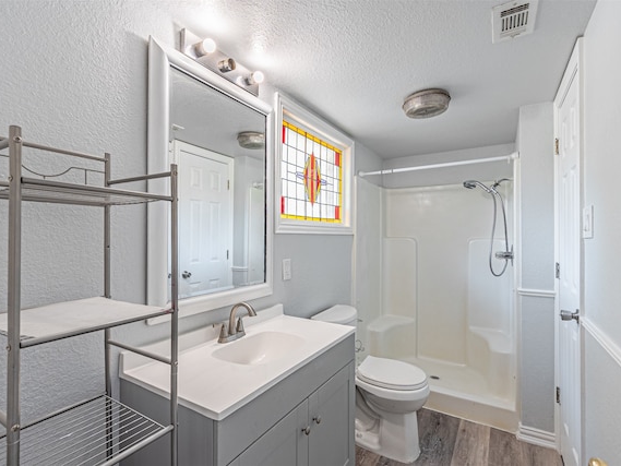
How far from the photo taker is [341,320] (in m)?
2.13

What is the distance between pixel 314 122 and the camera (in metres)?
2.21

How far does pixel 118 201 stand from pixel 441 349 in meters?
3.14

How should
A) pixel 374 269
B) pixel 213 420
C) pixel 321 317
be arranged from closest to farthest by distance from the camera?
pixel 213 420
pixel 321 317
pixel 374 269

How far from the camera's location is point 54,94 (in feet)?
3.17

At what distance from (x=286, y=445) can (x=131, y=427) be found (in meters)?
0.53

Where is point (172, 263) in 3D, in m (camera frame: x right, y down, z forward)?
(-0.38, 0.08, 0.91)

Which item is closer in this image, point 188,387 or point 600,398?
point 188,387

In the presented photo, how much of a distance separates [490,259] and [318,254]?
178 centimetres

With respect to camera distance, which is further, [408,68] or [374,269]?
[374,269]

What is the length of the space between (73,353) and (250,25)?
136 cm

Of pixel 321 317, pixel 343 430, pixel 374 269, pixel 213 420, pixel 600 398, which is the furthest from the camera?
pixel 374 269

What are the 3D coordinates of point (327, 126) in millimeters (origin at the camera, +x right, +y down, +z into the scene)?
(119, -751, 2347)

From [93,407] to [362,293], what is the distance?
2.19m

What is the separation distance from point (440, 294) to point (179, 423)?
9.39 ft

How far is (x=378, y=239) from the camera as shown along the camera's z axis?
3415 millimetres

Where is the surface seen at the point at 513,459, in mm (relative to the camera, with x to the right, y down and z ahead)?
(1187, 1332, 1994)

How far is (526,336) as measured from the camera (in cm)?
216

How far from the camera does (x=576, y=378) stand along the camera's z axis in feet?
5.15

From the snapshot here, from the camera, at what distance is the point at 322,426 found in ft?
4.60

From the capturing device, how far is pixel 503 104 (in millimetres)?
2140

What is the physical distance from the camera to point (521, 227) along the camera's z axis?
219cm

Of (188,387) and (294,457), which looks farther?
(294,457)
